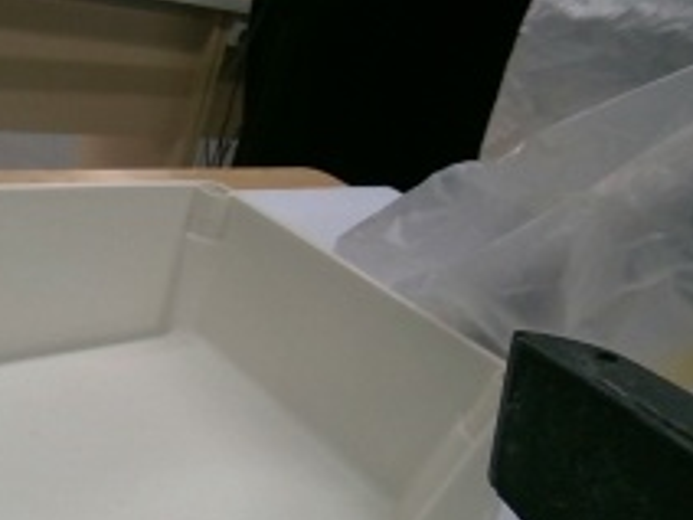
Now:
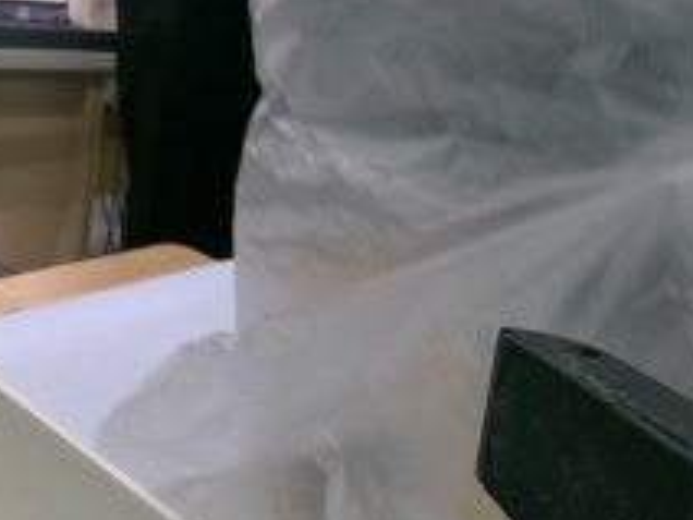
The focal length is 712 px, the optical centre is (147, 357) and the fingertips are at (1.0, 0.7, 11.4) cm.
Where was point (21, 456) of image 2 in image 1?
[257, 263]
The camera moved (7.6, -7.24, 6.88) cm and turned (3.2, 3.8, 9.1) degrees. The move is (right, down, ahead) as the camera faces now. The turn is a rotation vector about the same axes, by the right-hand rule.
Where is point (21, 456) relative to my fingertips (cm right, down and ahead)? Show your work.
Match in image 1: (257, 263)
Lens distortion: small
With the camera's turn undone = (257, 263) rotated by (-3.2, -3.8, -9.1) degrees = (196, 291)
Shift in x = 196 - 21 = 175 px
Pixels from centre = 196 - 147 = 49 px
Depth = (focal length * move right - pixels from centre * move ahead) / shift = (712 * 7.6 - 49 * 6.88) / 175 = (5411.2 - 337.12) / 175 = 5074.08 / 175 = 29.0 cm
Right of the camera = (x - centre x) * depth / focal length = (21 - 147) * 29.0 / 712 = -5.1 cm
Down from the camera = (y - centre y) * depth / focal length = (456 - 357) * 29.0 / 712 = 4.0 cm
Offset = (right, down, depth) - fingertips = (-5.1, 4.0, 29.0) - (1.0, 0.7, 11.4) = (-6.1, 3.3, 17.6) cm
If I closed now, would that point be between the fingertips? no
